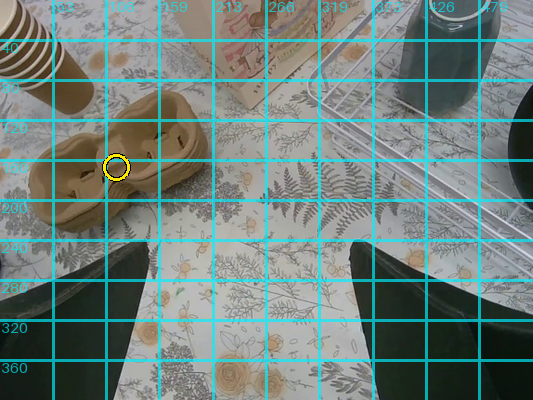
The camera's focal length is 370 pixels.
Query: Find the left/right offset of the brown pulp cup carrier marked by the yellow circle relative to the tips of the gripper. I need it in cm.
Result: left by 15.3
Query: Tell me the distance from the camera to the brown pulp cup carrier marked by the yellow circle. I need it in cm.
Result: 41.6
